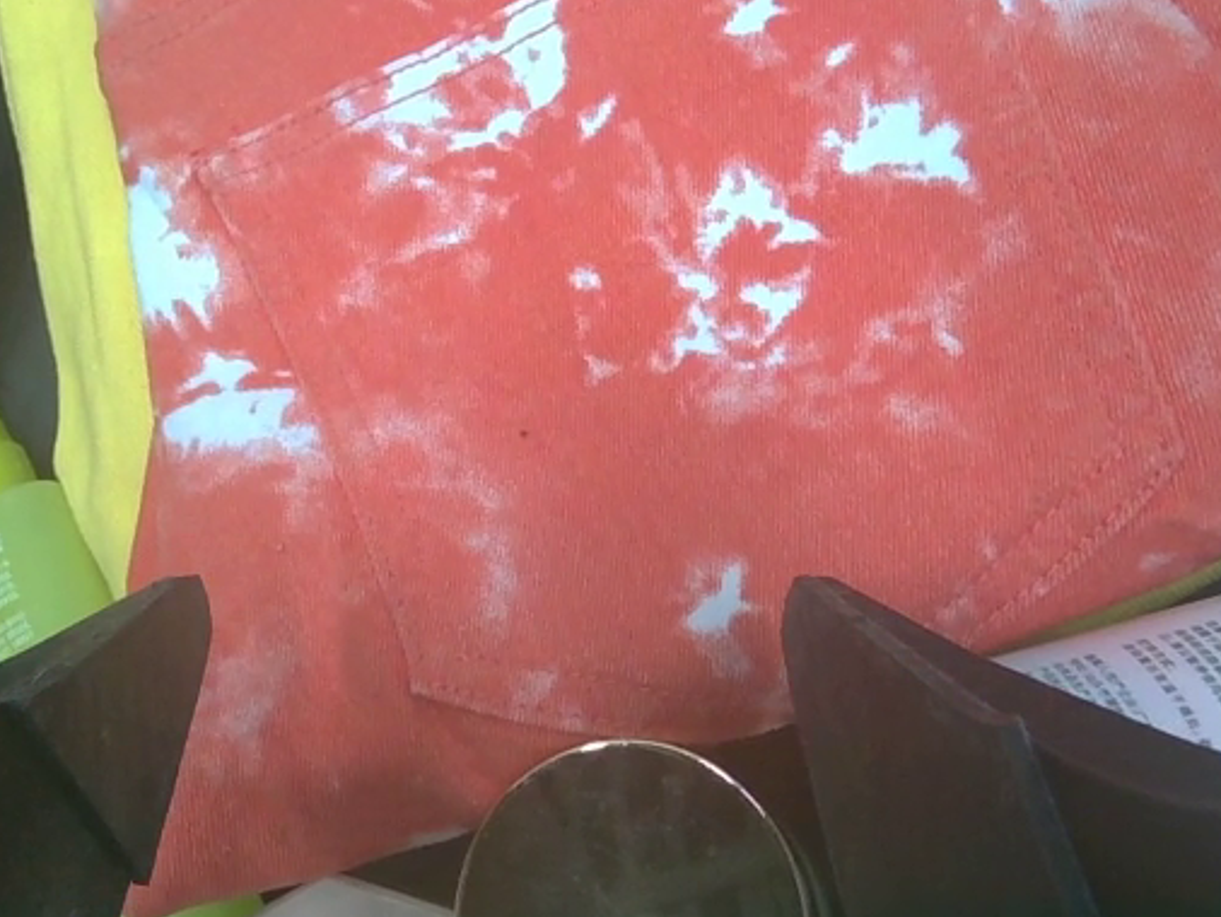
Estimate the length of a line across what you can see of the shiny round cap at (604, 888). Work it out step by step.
Real span: about 5.4 cm
Edges: (459, 888), (807, 888)
Apparent span = 807 - 459 = 348 px
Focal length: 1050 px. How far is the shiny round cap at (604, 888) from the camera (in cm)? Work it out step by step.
Depth = focal length * real span / apparent span = 1050 * 5.4 / 348 = 16.3 cm
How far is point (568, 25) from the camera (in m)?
0.207
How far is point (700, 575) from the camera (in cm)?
17.3
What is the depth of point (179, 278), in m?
0.220
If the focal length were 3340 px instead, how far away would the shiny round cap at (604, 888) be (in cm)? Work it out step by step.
Depth = focal length * real span / apparent span = 3340 * 5.4 / 348 = 51.8 cm
